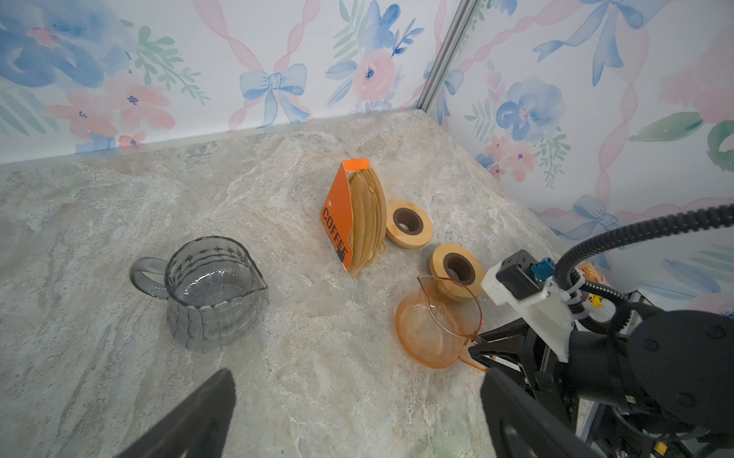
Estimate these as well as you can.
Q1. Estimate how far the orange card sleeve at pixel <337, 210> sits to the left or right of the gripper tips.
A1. 32 millimeters to the left

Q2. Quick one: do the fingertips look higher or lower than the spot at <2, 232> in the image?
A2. lower

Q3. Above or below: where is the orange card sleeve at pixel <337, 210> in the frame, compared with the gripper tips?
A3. above

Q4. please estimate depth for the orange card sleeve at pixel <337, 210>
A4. 401 millimeters

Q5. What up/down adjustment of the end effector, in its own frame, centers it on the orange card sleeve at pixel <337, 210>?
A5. 62 millimeters down

